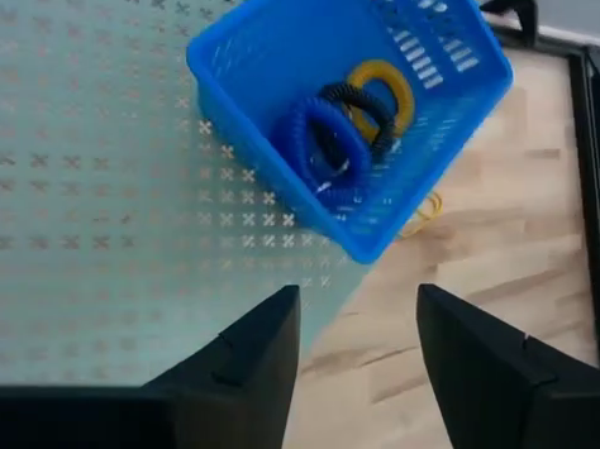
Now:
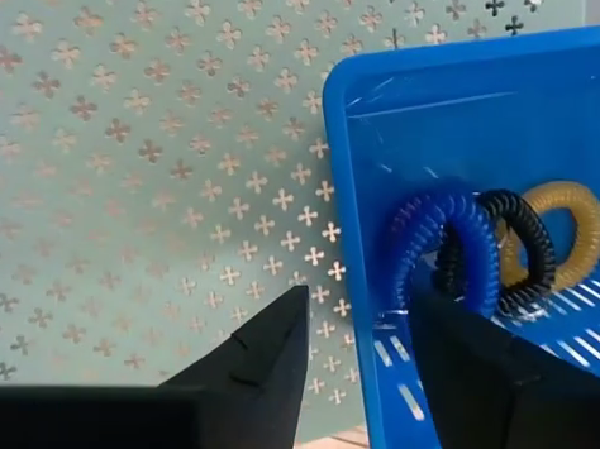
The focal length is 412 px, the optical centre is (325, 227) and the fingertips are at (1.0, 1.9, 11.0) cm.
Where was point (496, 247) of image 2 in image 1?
[348, 119]
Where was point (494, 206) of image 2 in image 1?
[333, 96]
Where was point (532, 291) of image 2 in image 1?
[388, 138]
